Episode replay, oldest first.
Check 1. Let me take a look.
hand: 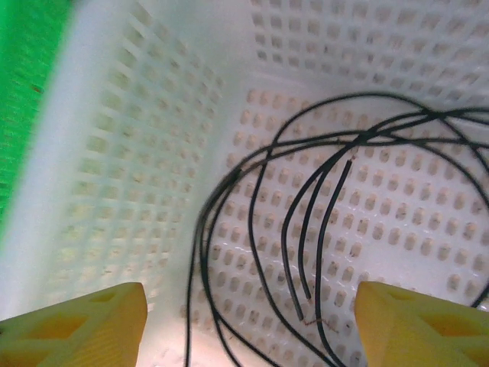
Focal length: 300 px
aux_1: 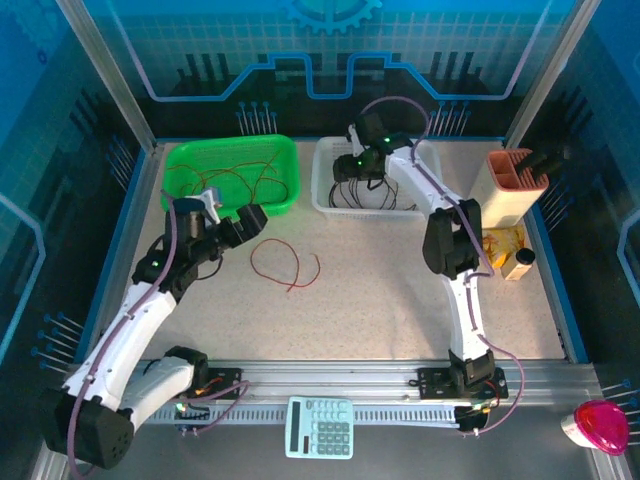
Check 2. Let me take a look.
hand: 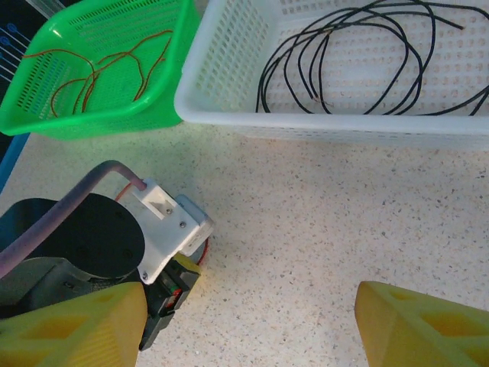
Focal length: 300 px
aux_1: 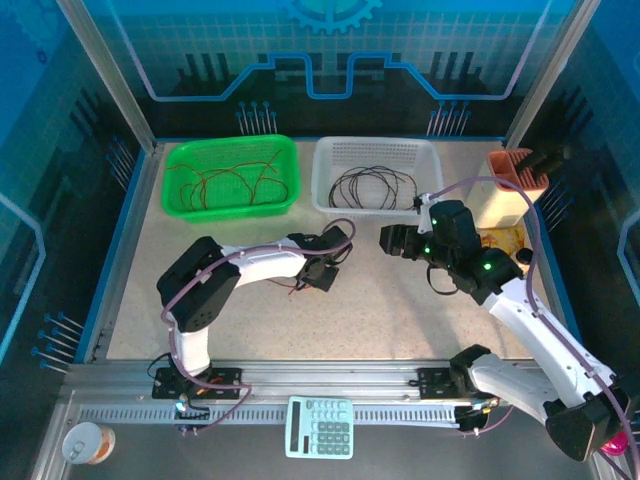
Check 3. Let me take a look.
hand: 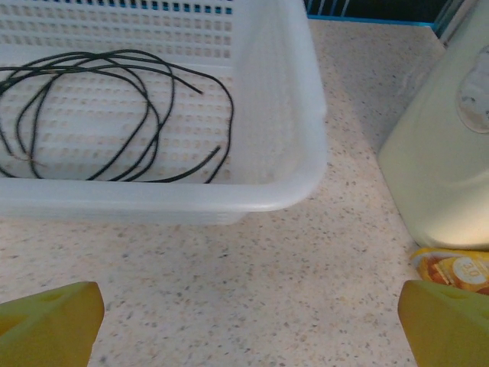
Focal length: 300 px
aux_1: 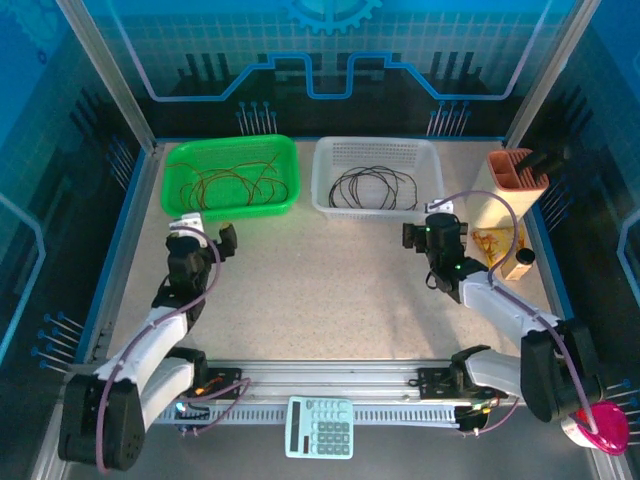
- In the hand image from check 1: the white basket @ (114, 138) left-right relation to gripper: Left
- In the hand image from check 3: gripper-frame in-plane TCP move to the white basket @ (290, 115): Right: 26 mm; up: 30 mm
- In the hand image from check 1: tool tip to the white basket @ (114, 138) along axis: 68 mm
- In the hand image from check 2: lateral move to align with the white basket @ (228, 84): Left: 24 mm
